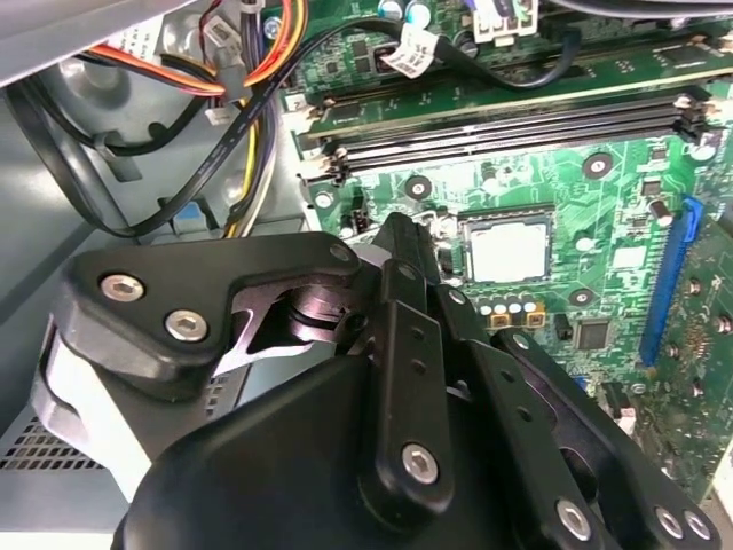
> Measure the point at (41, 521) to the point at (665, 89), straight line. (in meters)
0.249 m
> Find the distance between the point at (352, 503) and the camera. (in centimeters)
6.2 cm
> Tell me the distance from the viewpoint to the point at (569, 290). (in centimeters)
23.3 cm
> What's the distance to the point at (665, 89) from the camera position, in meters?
0.167 m
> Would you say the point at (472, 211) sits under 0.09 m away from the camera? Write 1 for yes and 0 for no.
0
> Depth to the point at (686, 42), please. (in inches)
5.8 in
